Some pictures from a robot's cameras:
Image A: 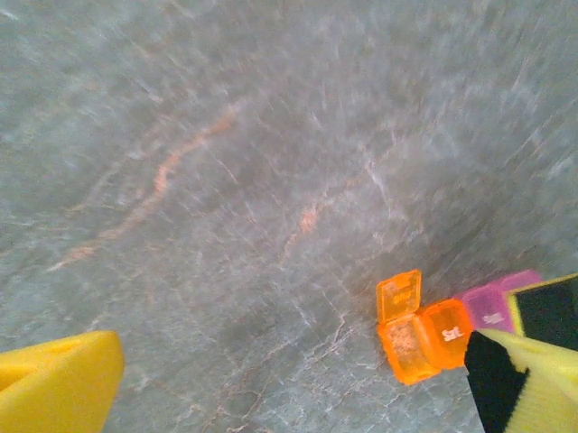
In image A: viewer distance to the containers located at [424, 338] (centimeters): 23
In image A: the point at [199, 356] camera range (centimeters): 24
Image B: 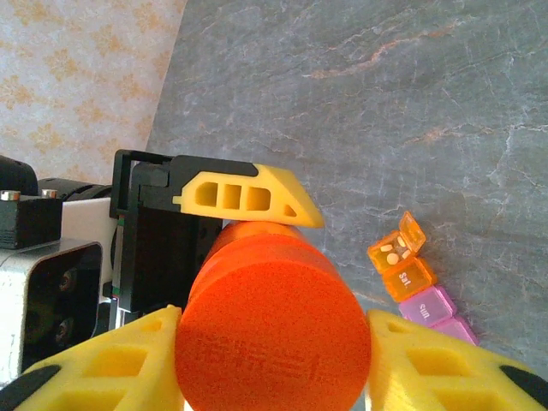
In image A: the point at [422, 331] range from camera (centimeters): 23
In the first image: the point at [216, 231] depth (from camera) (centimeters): 26
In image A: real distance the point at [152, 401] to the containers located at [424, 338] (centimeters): 18
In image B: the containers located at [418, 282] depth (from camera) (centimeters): 29
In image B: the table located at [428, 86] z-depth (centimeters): 32
